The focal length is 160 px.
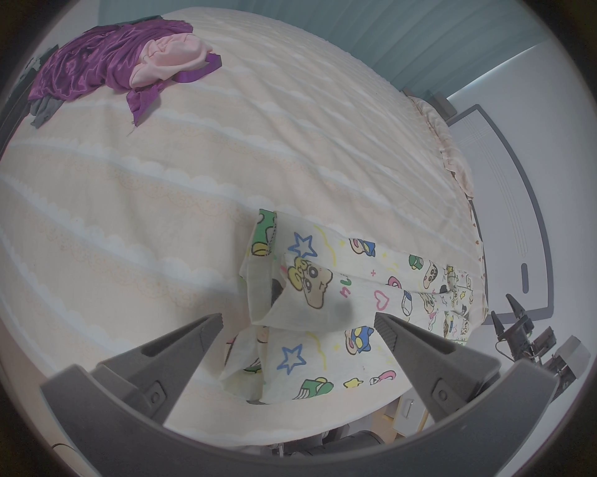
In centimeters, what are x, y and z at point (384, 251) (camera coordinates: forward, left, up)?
(20.2, -11.8, -1.7)

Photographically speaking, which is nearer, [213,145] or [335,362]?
[335,362]

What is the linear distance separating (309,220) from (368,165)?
169 millimetres

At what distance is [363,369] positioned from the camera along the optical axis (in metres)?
0.14

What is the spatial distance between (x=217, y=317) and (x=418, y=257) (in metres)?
0.28

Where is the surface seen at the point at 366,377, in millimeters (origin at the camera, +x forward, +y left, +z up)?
(133, -76, -153)

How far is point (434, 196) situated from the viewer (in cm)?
36.0

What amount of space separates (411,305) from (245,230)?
199mm

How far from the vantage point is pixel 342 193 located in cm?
19.5

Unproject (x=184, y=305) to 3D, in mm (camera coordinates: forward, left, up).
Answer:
(102, 86, -51)

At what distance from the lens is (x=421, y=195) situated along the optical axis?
313mm

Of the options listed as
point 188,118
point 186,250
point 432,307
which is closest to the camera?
point 186,250

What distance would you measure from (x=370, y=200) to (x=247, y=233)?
17.5cm

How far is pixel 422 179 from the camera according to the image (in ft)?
1.13

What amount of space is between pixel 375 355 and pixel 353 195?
200mm

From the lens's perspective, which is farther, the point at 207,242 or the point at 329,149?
the point at 329,149

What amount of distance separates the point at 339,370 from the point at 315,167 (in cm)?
21.8

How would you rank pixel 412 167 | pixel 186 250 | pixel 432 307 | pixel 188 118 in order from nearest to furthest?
pixel 186 250, pixel 188 118, pixel 432 307, pixel 412 167

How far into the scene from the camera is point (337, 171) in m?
0.20

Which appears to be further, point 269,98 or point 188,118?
point 269,98

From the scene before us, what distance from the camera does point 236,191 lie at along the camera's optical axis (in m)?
0.14

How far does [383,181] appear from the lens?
0.25 meters

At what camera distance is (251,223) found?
0.459 ft
